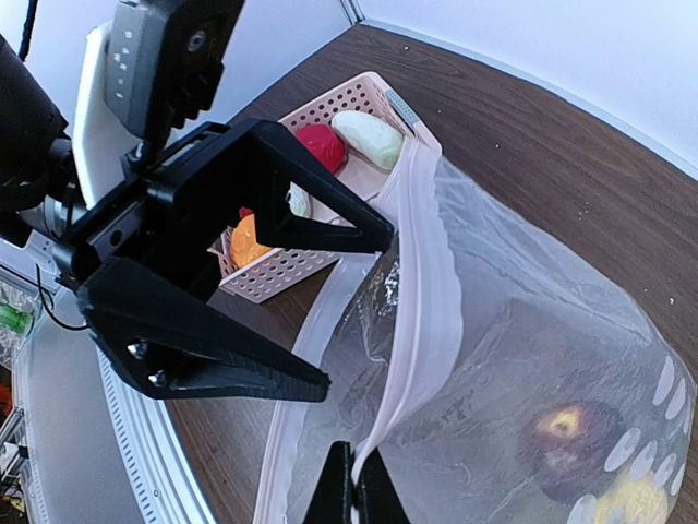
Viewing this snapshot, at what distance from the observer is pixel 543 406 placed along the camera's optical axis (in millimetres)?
277

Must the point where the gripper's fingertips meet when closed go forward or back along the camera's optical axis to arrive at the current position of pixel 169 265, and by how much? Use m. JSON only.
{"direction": "forward", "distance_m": 0.046}

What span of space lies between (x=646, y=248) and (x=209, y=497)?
573 millimetres

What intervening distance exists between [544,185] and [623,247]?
0.117 m

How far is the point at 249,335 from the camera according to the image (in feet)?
0.339

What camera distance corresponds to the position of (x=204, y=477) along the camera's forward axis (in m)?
0.378

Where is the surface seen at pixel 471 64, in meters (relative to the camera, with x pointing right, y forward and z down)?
(0.189, 0.521, -0.314)

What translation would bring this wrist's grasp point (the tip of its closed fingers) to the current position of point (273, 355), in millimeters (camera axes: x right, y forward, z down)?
(-25, 12, -27)

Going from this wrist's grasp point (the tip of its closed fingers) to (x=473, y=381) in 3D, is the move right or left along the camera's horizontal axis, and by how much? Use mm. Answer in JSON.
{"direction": "right", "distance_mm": 102}

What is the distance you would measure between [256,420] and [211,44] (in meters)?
0.394

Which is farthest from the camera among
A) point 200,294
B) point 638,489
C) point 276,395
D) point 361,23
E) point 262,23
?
point 361,23

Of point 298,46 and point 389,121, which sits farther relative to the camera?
point 298,46

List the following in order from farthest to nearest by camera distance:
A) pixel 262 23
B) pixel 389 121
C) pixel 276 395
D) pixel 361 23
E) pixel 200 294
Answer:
1. pixel 361 23
2. pixel 262 23
3. pixel 389 121
4. pixel 200 294
5. pixel 276 395

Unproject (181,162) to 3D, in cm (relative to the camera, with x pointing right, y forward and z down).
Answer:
(-6.9, 13.3, -3.9)

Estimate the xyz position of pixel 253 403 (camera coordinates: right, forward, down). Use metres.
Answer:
(-0.118, 0.401, 0.168)

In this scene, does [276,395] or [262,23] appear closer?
[276,395]

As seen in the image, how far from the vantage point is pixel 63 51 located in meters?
0.455

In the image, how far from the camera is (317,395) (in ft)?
0.366

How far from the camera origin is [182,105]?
10.3 centimetres

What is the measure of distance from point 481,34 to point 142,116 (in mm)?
589

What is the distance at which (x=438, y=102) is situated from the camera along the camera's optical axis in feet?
1.660

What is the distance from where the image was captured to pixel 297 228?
0.605ft

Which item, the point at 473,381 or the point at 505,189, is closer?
the point at 473,381

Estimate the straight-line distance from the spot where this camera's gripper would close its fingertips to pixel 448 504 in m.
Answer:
0.241

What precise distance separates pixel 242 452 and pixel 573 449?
347mm

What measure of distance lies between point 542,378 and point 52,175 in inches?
14.82

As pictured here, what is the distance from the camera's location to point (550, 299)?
0.318 metres
